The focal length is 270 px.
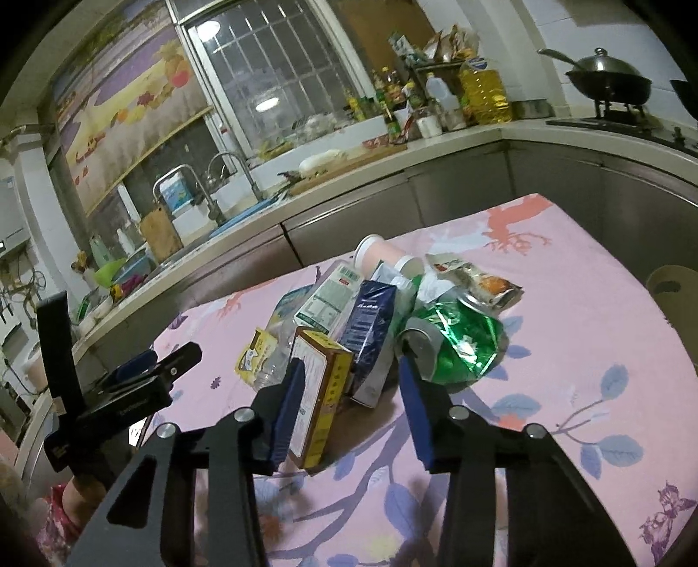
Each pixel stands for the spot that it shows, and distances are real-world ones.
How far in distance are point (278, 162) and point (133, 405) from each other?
1.163m

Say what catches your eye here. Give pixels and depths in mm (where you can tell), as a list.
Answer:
- dark blue carton (371, 323): 244 mm
- pink cup (380, 260): 351 mm
- crumpled snack packet (480, 284): 276 mm
- crushed green can (458, 345): 222 mm
- brown-and-yellow carton (321, 393): 197 mm
- wok (609, 81)

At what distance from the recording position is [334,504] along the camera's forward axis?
0.589 ft

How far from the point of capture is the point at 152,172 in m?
1.022

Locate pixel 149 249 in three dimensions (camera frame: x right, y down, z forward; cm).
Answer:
(-107.6, -25.7, 111.9)

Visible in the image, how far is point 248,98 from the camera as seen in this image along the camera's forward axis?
102.2cm

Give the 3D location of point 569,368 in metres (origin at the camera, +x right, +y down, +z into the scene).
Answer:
(0.197, 0.064, 0.175)

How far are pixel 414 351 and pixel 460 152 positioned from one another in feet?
2.334

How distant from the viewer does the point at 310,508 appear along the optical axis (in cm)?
18.3

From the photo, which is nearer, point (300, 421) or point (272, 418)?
point (272, 418)

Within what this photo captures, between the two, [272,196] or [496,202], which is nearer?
[496,202]

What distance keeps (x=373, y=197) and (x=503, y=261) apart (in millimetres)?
472

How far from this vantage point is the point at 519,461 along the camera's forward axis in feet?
0.193

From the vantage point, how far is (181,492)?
50 mm

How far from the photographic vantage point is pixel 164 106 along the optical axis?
839mm

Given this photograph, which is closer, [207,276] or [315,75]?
[207,276]

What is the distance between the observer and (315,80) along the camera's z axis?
1028mm

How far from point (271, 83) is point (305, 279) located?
121.3 centimetres
